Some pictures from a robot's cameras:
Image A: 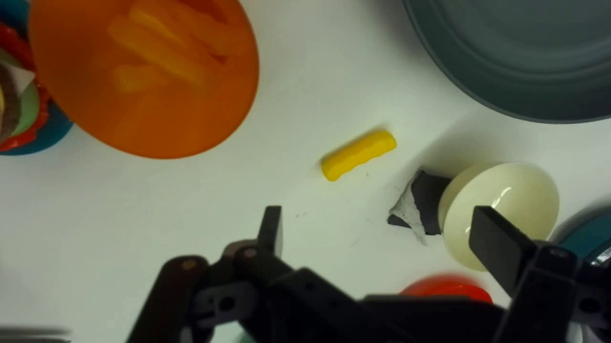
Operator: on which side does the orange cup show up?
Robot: Left
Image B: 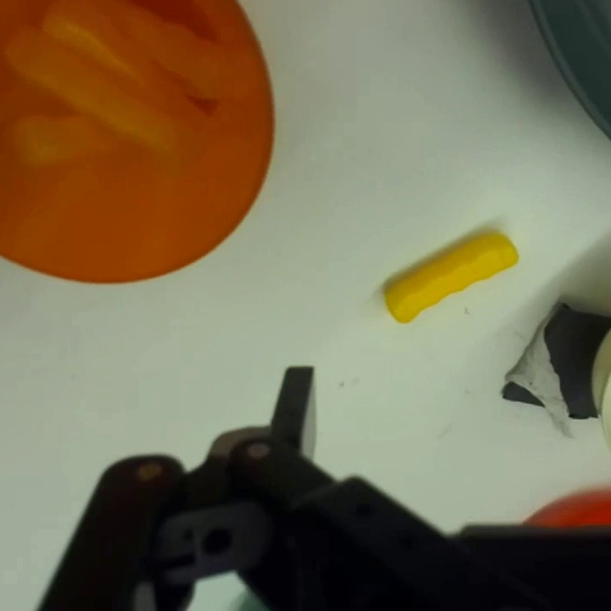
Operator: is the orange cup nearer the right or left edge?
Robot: Left
